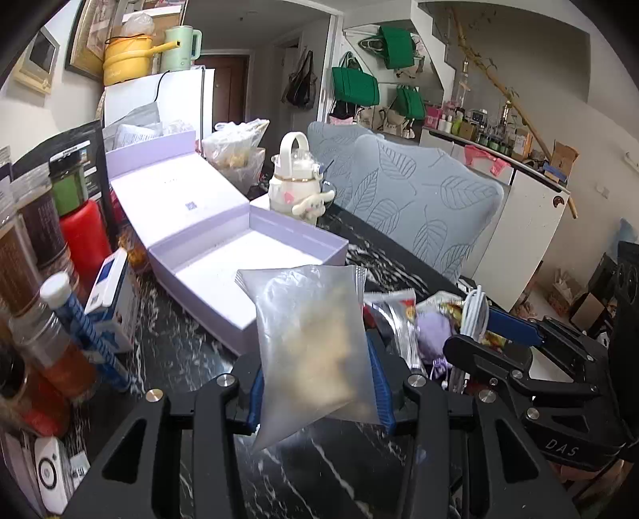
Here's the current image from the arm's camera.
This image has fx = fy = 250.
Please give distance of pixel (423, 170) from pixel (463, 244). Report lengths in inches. 9 inches
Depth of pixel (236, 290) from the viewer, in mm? 338 millimetres
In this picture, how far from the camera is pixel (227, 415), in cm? 6 centimetres
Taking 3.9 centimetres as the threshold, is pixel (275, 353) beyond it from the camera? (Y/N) Y
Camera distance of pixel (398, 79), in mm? 1906 millimetres
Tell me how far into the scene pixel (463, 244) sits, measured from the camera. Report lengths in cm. 47 centimetres
